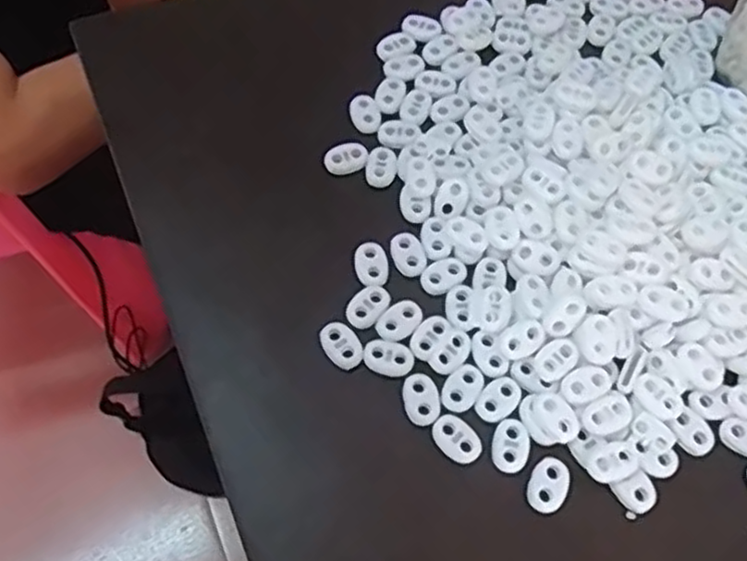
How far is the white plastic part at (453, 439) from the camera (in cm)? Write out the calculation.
Edges: (437, 419), (477, 459)
Real span ~ 2.4 cm
Span in the image = sqrt((477 - 437)**2 + (459 - 419)**2) = 57 px
Focal length ~ 720 px
Distance = focal length * real span / span in the image = 720 * 2.4 / 57 = 30.3 cm
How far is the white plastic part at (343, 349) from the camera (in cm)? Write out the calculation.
Edges: (325, 325), (357, 366)
Real span ~ 2.3 cm
Span in the image = sqrt((357 - 325)**2 + (366 - 325)**2) = 52 px
Distance = focal length * real span / span in the image = 720 * 2.3 / 52 = 31.8 cm
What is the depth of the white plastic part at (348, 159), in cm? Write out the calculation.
Edges: (323, 159), (367, 159)
Real span ~ 2.2 cm
Span in the image = 367 - 323 = 44 px
Distance = focal length * real span / span in the image = 720 * 2.2 / 44 = 36.0 cm
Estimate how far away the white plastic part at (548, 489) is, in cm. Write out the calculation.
Edges: (548, 456), (548, 514)
Real span ~ 2.4 cm
Span in the image = 514 - 456 = 58 px
Distance = focal length * real span / span in the image = 720 * 2.4 / 58 = 29.8 cm
